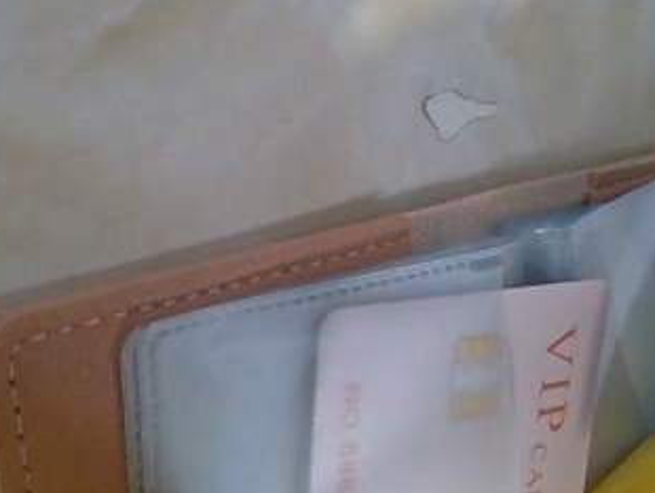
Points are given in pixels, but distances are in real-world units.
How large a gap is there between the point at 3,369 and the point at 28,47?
0.030 meters

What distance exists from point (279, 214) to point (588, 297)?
53mm

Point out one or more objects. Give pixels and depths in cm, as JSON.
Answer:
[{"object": "card holder", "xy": [62, 411], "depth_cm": 7.9}]

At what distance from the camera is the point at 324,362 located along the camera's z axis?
0.097 meters

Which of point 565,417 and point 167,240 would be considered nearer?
point 167,240

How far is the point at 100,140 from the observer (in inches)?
3.18

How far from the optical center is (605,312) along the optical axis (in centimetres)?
13.2

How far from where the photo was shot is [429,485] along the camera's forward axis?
10.9 centimetres

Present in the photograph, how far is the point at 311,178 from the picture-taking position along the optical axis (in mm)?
102

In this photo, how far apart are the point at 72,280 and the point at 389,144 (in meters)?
0.048

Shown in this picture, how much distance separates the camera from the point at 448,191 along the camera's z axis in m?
0.121

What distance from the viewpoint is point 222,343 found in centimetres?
8.9

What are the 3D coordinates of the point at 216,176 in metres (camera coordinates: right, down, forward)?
(-0.012, -0.008, 0.092)

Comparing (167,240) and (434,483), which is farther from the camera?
(434,483)

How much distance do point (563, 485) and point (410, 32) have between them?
0.071 metres

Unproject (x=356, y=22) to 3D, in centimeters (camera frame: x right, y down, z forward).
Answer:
(0.3, -2.7, 10.4)

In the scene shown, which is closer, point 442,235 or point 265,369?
point 265,369

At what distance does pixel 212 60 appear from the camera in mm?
89
